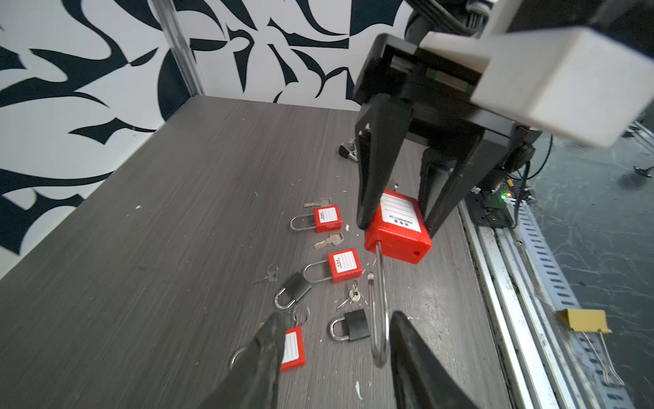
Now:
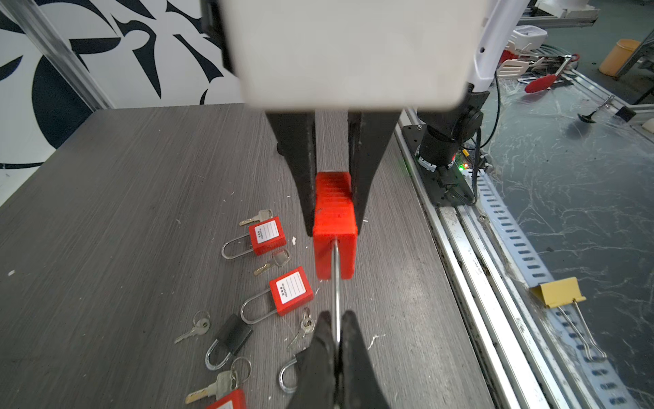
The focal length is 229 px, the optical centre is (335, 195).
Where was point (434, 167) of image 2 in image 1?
[479, 190]
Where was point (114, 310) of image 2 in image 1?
[208, 249]
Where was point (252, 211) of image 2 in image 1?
[315, 197]
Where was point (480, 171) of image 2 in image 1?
[523, 202]
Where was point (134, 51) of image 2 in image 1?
[234, 53]
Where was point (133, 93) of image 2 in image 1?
[223, 86]
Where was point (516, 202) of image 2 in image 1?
[554, 235]
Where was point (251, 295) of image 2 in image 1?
[311, 261]
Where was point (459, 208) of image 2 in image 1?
[497, 230]
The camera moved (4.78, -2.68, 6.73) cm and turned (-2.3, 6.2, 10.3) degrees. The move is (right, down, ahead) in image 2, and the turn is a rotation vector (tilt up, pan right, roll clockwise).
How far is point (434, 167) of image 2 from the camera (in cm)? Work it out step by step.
In image 1: (479, 190)
Lens distortion: small
With the camera's turn undone = (479, 190) rotated by (2.3, -6.2, -10.3) degrees = (443, 159)
Disparity in x = 443 − 434 = 9 px, too small to triangulate
Depth by eye ≈ 41.4 cm
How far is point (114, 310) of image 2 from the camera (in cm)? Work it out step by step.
In image 1: (208, 249)
Lens distortion: small, but non-square pixels can throw off triangulation
Depth by eye ≈ 28.6 cm
